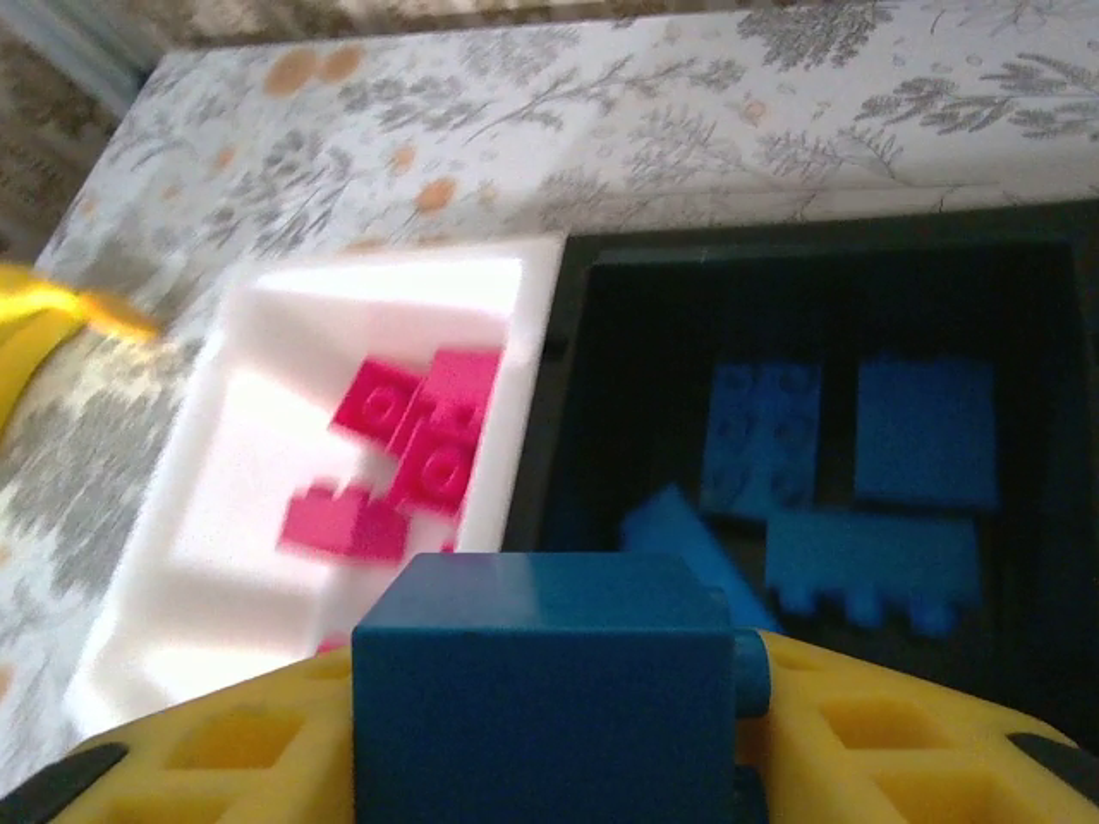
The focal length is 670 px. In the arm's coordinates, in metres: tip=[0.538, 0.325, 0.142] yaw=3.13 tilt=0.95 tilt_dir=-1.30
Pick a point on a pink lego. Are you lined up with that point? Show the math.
Pink lego: at (380, 395)
Spot straight below the gripper: (563, 666)
Error right in the picture: about -0.106 m
Error up in the picture: about 0.109 m
Picture right, in the arm's axes = (cos(yaw), sin(yaw)) = (cos(3.13), sin(3.13)) = (-1.000, 0.012)
Picture up, in the arm's axes = (-sin(yaw), cos(yaw)) = (-0.012, -1.000)
Move = error right * picture right + error up * picture up = -0.106 * (-1.000, 0.012) + 0.109 * (-0.012, -1.000) = (0.105, -0.110) m
New position = tip + move = (0.538, 0.325) + (0.105, -0.110) = (0.643, 0.215) m
Distance to move = sqrt(0.105^2 + (-0.110)^2) = 0.152 m
Lined up (within 0.02 m)? 0.152 >= 0.02, so no
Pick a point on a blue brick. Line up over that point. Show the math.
Blue brick: at (924, 442)
Spot straight below the gripper: (563, 666)
Error right in the picture: about 0.066 m
Error up in the picture: about 0.056 m
Picture right, in the arm's axes = (cos(yaw), sin(yaw)) = (cos(3.13), sin(3.13)) = (-1.000, 0.012)
Picture up, in the arm's axes = (-sin(yaw), cos(yaw)) = (-0.012, -1.000)
Move = error right * picture right + error up * picture up = 0.066 * (-1.000, 0.012) + 0.056 * (-0.012, -1.000) = (-0.067, -0.055) m
New position = tip + move = (0.538, 0.325) + (-0.067, -0.055) = (0.471, 0.270) m
Distance to move = sqrt((-0.067)^2 + (-0.055)^2) = 0.087 m
Lined up before the move (within 0.02 m)? 0.087 >= 0.02, so no
